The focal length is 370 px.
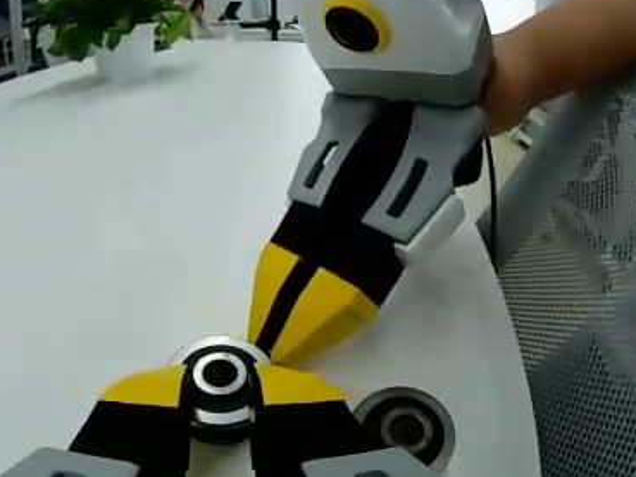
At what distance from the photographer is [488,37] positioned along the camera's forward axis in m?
0.13

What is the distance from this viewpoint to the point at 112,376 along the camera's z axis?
0.13 metres

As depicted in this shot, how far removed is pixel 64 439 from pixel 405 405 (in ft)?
0.43

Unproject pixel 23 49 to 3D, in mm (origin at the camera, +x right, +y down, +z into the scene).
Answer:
(-1806, -1195, 1503)

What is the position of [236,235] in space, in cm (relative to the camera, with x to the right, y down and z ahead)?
(-5.2, -0.2, 23.2)

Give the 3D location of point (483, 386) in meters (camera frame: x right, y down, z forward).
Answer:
(0.084, 0.072, 0.155)

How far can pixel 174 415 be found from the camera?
81 mm

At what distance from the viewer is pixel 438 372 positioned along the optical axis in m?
0.16

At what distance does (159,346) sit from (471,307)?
0.17 m

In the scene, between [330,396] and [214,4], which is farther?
[214,4]

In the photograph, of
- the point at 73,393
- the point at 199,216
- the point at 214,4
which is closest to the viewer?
the point at 73,393

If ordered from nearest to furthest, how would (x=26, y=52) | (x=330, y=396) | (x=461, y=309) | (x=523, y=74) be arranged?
(x=330, y=396) < (x=523, y=74) < (x=461, y=309) < (x=26, y=52)

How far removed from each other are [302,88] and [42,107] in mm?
486

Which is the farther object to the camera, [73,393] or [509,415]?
[509,415]

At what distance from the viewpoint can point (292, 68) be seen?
2.858ft

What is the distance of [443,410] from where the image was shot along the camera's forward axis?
123 mm

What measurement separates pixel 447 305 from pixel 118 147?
347mm

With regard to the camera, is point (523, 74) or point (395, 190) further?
point (523, 74)

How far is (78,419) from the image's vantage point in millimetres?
110

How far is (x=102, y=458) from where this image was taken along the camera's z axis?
0.182 feet

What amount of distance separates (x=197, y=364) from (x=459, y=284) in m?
0.16

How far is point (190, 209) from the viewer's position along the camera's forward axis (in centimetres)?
25.1

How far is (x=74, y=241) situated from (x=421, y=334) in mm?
217
